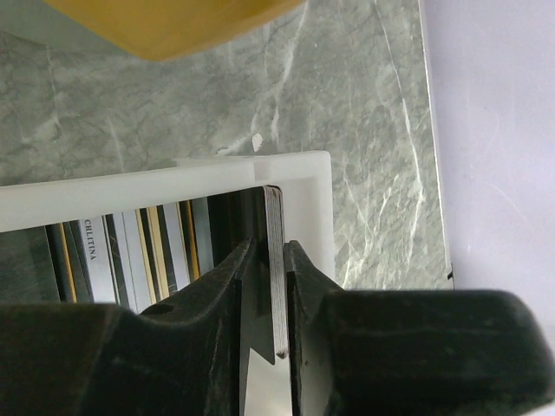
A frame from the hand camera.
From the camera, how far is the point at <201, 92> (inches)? 7.3 inches
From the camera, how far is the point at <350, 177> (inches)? 10.5 inches
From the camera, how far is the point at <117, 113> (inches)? 6.4 inches
